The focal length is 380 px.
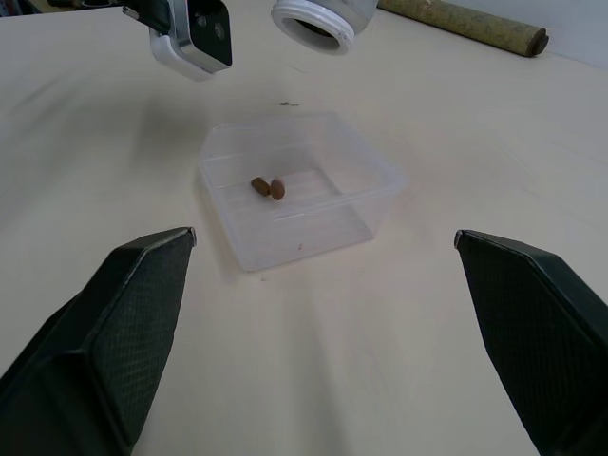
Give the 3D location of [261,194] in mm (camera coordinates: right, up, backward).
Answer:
(-27, 23, -281)

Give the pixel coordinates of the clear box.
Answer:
(381, 195)

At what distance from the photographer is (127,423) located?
6.4 centimetres

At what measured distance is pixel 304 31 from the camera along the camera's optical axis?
22.9 cm

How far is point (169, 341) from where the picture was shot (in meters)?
0.083

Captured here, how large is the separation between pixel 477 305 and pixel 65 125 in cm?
37.9

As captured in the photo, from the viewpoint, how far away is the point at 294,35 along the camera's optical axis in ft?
0.762

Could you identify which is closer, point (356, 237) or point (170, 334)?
point (170, 334)

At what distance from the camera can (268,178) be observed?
0.298 metres

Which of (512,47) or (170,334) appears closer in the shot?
(170,334)

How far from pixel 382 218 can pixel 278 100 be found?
0.666 feet

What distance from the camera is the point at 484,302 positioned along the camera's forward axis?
0.087 meters

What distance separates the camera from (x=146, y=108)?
37.3 centimetres

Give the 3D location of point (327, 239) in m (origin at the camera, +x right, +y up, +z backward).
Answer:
(0.019, -0.010, -0.251)

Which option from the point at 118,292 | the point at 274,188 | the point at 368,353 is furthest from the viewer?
the point at 274,188

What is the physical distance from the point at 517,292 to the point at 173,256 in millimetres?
73

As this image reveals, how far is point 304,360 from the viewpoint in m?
0.185
